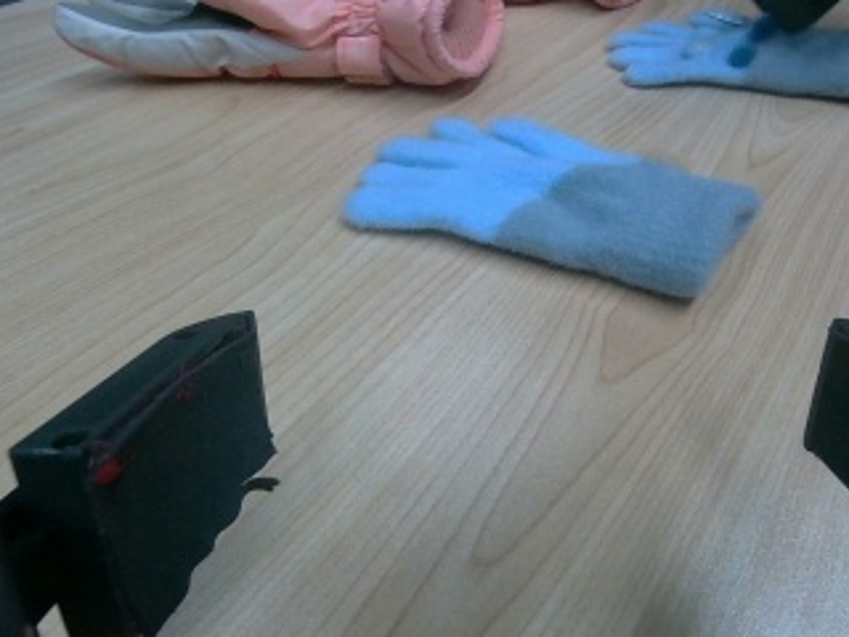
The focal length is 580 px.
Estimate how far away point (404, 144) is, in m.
0.226
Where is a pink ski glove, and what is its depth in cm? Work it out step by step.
Location: (364, 41)
Endpoints: (70, 42), (497, 42)
Size in pixels = 497 - 70 = 427 px
Real size: about 20.3 cm
Distance = focal length * real size / size in pixels = 580 * 20.3 / 427 = 27.6 cm
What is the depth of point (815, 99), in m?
0.265
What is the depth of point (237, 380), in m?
0.083
